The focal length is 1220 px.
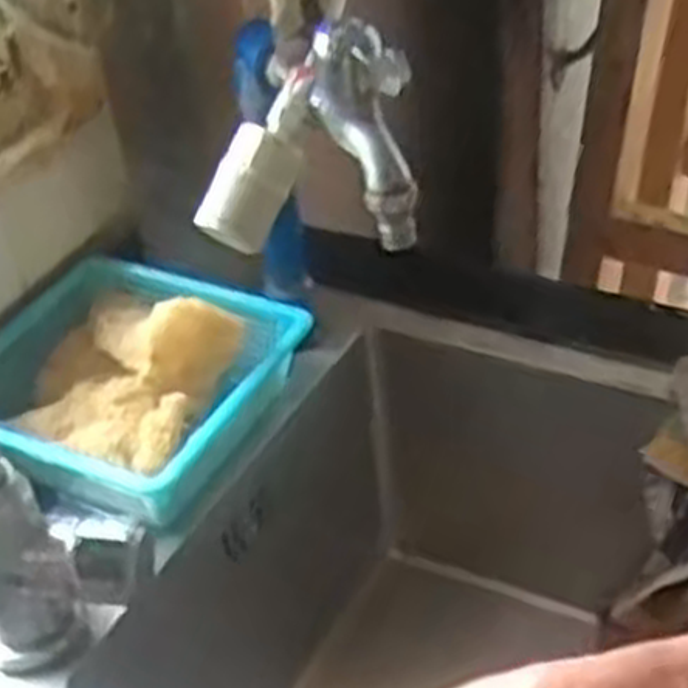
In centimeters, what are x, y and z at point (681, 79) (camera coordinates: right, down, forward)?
(26.6, -20.8, 97.7)

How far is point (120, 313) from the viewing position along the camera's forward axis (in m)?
0.700

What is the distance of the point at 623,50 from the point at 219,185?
474mm

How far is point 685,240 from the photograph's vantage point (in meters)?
0.953

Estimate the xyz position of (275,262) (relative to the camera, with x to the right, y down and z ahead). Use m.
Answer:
(-0.040, -0.047, 0.715)

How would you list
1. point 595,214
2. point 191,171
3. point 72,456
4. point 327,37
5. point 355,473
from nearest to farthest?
point 327,37, point 72,456, point 191,171, point 355,473, point 595,214

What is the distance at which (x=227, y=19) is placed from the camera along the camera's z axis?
630mm

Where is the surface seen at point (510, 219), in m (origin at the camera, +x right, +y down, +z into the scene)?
(0.150, -0.112, 1.108)

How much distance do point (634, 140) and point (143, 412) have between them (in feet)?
1.680

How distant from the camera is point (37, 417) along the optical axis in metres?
0.661

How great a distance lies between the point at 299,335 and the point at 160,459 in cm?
11.8

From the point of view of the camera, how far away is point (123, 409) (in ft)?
2.048

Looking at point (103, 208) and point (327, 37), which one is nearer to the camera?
point (327, 37)

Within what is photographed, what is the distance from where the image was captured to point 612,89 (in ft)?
3.079

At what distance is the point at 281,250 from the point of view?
2.333ft

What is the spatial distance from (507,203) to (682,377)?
0.449 m

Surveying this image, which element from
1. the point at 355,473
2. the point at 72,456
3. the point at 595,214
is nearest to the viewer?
the point at 72,456

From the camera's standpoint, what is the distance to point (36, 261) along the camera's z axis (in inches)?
28.50

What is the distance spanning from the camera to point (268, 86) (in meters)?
0.616

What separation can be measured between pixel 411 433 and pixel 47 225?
270 millimetres

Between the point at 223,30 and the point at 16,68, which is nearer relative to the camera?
the point at 223,30

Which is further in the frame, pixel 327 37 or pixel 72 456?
pixel 72 456

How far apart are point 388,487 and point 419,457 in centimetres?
3.8
